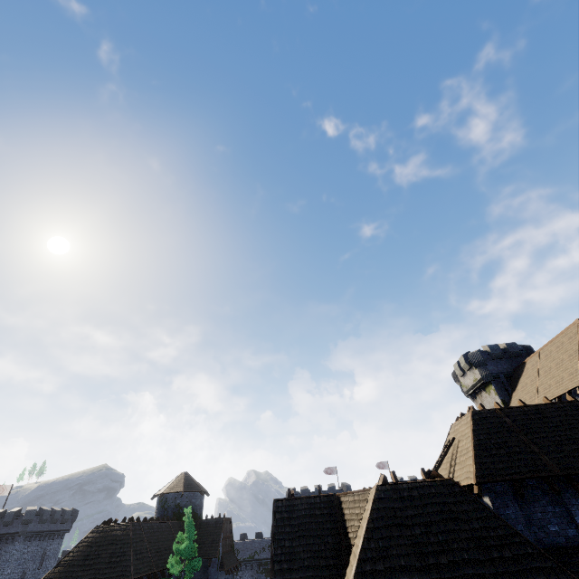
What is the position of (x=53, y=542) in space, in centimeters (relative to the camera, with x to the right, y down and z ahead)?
(-4045, 4340, 4969)

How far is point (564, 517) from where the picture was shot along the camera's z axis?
37.6ft

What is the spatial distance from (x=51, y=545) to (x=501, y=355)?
76613mm

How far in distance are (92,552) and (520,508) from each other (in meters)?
28.7

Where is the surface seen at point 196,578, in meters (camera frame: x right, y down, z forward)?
(-9.28, 28.94, 28.98)

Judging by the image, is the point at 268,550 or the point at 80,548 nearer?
the point at 80,548

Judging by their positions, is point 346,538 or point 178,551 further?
point 178,551

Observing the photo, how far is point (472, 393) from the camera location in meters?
38.6

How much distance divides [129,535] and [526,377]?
133 ft

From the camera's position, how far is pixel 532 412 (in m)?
15.0

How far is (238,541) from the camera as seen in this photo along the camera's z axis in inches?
2053

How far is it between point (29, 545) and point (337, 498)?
6181cm

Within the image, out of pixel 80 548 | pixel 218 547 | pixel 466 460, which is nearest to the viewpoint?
pixel 466 460

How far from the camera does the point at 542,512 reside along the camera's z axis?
1162cm

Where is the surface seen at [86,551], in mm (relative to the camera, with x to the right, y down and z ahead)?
(-15555, 20059, 22172)

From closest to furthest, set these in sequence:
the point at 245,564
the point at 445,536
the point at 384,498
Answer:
the point at 445,536 → the point at 384,498 → the point at 245,564

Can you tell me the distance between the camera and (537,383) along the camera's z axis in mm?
28672

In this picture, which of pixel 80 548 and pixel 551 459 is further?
pixel 80 548

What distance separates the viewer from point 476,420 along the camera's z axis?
49.0 ft

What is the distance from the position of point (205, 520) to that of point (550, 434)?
3503 cm

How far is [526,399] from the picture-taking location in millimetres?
29797

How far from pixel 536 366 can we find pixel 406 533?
2961cm

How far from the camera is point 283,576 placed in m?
11.1
